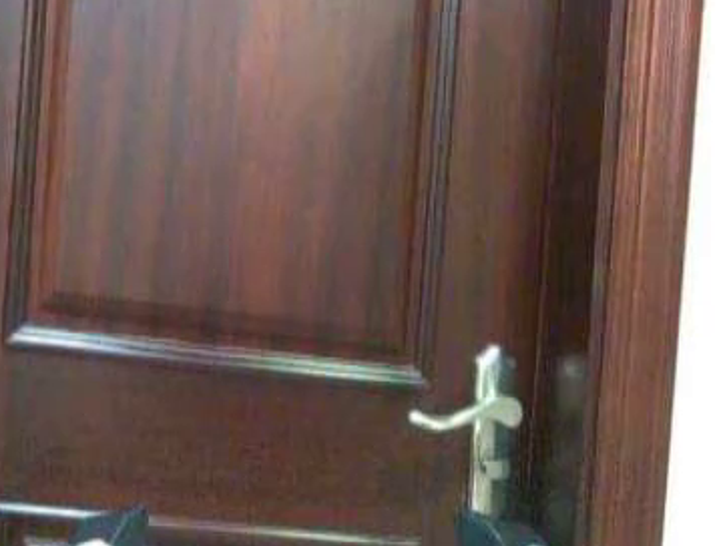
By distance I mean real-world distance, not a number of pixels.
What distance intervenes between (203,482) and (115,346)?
0.459 feet

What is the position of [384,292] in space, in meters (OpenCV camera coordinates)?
(0.020, 0.014, 0.711)

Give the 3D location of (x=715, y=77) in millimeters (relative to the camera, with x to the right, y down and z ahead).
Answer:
(334, -141, 692)

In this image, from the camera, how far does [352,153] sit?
2.320 ft

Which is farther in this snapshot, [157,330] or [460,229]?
[460,229]

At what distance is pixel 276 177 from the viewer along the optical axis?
27.11 inches

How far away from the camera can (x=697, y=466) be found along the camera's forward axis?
682mm

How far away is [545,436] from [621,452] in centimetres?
8.6

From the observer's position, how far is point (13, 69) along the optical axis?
0.628m

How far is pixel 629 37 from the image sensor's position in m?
0.659

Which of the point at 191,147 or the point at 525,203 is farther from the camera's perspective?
the point at 525,203

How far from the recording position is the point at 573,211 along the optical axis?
69.8cm

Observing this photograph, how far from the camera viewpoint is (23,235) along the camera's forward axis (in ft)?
2.058

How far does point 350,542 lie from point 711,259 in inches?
16.24

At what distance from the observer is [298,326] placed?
2.264 feet

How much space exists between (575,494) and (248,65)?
1.497ft

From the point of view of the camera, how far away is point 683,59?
25.79 inches

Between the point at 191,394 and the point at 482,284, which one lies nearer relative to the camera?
the point at 191,394

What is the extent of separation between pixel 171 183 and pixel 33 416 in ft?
0.750

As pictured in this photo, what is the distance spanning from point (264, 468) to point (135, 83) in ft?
1.080

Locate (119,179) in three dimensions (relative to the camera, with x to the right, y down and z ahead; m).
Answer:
(-0.253, -0.074, 0.653)
